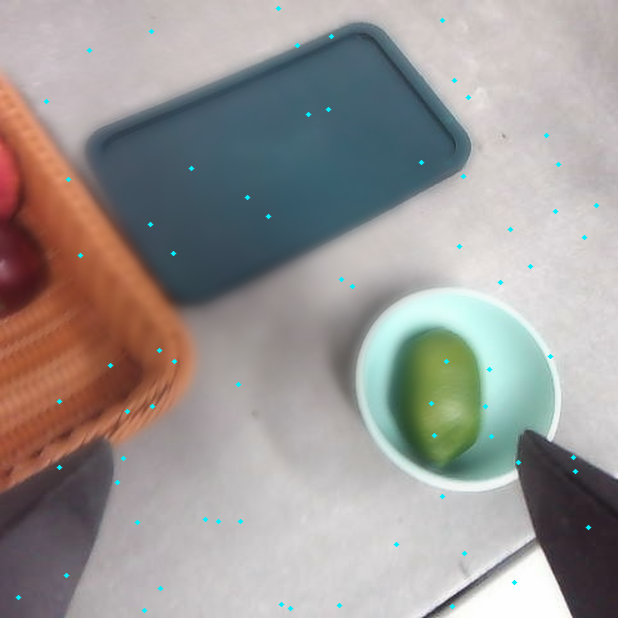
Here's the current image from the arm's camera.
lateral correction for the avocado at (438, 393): 2.8 inches right
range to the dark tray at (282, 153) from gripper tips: 14.1 inches
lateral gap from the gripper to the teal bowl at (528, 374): 5.1 inches right
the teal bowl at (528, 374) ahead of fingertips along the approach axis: 8.6 inches
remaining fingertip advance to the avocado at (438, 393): 7.9 inches
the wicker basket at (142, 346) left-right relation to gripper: left
